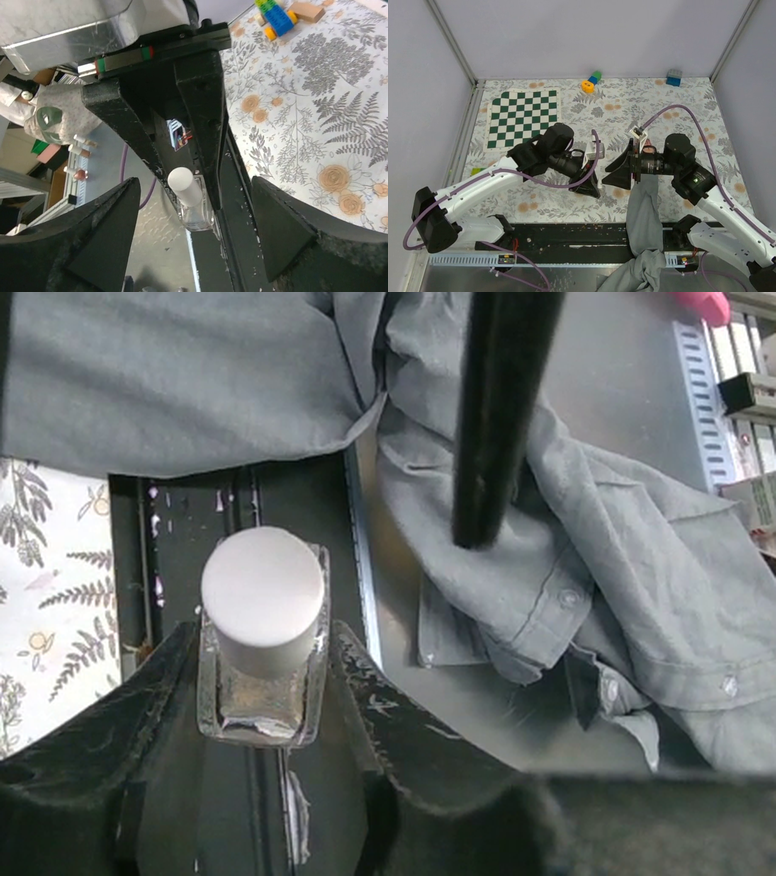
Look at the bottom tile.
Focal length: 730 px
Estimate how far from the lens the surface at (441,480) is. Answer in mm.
400

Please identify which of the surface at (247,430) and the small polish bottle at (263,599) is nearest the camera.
small polish bottle at (263,599)

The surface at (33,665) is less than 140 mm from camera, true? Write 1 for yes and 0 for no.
0

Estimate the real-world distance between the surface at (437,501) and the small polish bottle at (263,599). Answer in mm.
322

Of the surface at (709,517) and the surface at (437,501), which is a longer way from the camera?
surface at (709,517)

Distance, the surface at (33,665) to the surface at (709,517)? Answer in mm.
490

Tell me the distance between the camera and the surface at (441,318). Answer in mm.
341

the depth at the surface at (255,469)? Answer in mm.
396

